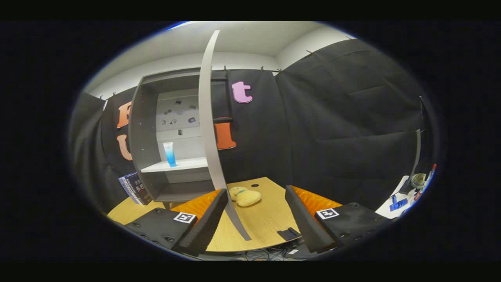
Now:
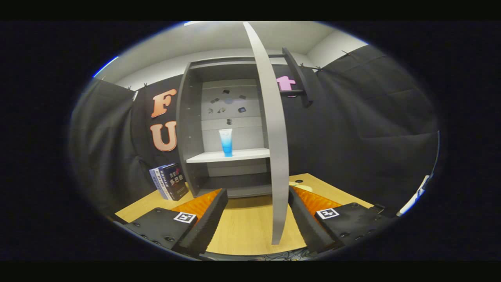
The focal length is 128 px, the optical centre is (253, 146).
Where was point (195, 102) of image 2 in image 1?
[148, 115]
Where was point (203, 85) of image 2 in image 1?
[159, 96]
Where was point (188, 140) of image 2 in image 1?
[141, 151]
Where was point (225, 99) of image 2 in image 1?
[177, 110]
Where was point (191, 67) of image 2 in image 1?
[143, 81]
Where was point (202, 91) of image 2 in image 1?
[157, 103]
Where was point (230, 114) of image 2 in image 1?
[181, 125]
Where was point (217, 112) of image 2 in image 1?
[169, 123]
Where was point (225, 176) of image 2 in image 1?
[183, 182]
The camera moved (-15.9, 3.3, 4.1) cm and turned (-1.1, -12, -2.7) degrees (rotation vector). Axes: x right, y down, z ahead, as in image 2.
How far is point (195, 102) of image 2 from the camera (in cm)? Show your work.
Same point in image 1: (148, 115)
Lens distortion: too large to triangulate
Depth ≈ 65.2 cm
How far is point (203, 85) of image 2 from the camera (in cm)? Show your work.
Same point in image 1: (159, 96)
Lens distortion: too large to triangulate
Depth ≈ 75.5 cm
